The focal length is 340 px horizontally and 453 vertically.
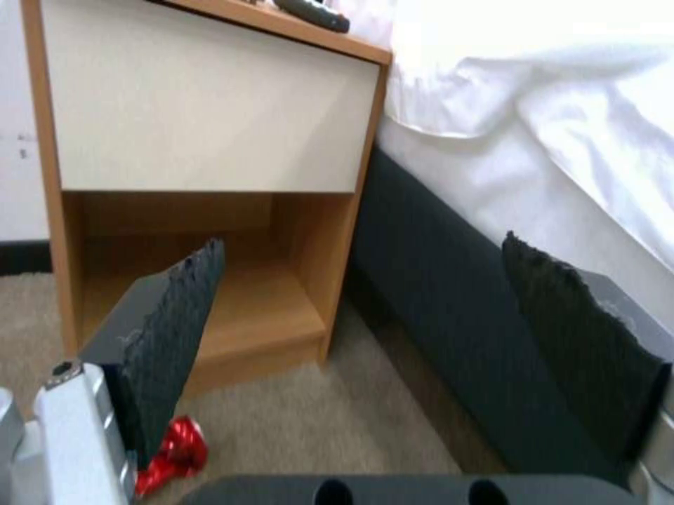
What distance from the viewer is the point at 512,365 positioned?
38.2 centimetres

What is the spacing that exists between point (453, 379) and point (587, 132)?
0.262m

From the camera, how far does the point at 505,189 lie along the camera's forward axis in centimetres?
35.5

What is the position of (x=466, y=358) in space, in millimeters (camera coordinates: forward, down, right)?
(429, 98, 160)

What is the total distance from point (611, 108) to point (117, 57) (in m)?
0.426

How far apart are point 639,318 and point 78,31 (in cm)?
39.7

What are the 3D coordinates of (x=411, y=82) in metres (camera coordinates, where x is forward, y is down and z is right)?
(0.411, -0.154, 0.088)

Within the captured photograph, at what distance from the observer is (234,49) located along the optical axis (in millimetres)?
361

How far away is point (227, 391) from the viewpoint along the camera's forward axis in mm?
578

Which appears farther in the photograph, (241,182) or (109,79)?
(241,182)

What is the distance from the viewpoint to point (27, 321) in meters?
0.579

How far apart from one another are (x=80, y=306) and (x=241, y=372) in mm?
244

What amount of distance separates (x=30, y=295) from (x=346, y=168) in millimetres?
595

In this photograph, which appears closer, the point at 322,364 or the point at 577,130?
the point at 577,130

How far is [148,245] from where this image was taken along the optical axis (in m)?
0.680

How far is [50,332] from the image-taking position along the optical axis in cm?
57.7

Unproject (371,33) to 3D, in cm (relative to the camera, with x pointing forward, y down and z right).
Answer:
(51.0, -24.6, 4.9)

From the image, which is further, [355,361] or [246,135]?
[355,361]

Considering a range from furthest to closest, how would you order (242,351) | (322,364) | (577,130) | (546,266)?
(322,364) → (242,351) → (577,130) → (546,266)

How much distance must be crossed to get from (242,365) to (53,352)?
300 mm

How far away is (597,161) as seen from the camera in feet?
0.927

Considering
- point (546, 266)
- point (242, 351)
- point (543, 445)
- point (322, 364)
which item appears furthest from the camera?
point (322, 364)

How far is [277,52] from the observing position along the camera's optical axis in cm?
38.5
